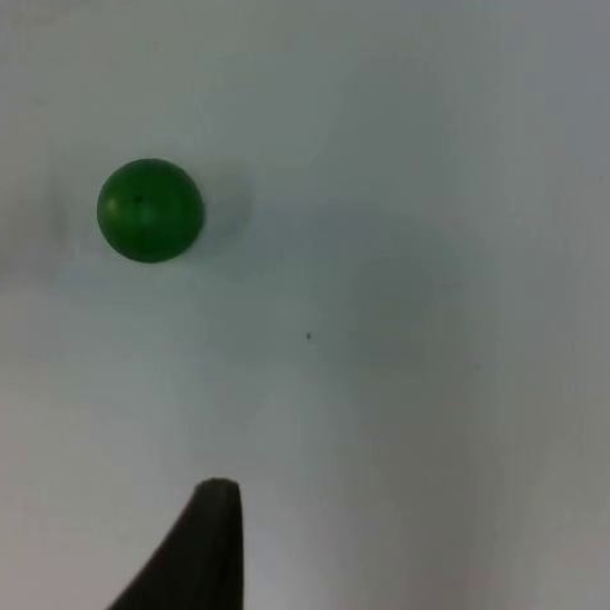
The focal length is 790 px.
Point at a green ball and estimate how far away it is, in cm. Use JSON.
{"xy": [151, 206], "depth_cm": 31.2}
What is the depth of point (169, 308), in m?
0.344
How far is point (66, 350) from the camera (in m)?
0.342
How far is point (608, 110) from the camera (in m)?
0.353
